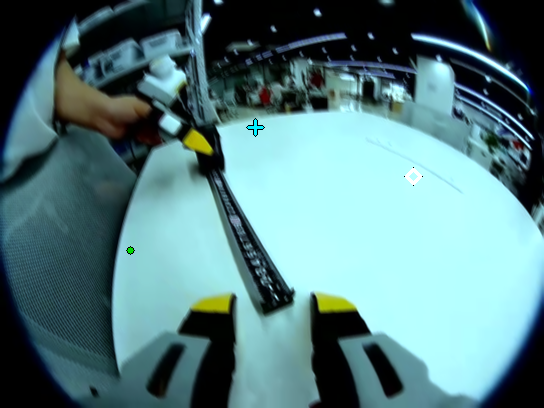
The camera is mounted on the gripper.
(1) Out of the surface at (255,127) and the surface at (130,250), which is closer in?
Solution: The surface at (130,250) is nearer the lens.
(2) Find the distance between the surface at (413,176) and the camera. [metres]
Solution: Roughly 0.266 m from the viewpoint.
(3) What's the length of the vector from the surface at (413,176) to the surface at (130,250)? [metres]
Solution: My estimate is 0.472 m.
